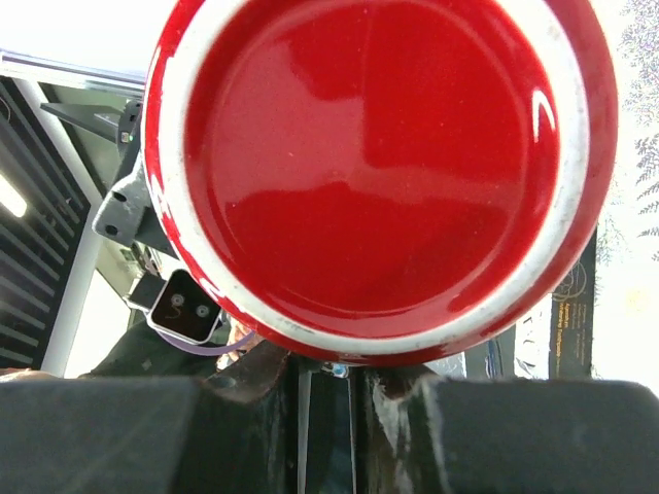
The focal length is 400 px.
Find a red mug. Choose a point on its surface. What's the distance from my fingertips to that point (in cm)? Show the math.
Where the fingertips would meet: pixel (328, 304), depth ≈ 14.9 cm
Red mug: pixel (378, 174), depth ≈ 8.5 cm
Ahead = object depth - fingertip depth = 8.5 - 14.9 = -6.4 cm
Right of the fingertips ≈ 1.1 cm
Down from the fingertips ≈ -3.6 cm
Straight-line distance = √(ahead² + right² + down²) = √((-6.4)² + 1.1² + (-3.6)²) = 7.4 cm
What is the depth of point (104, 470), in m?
0.03
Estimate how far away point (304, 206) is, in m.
0.09
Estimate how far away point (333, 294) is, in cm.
8.8
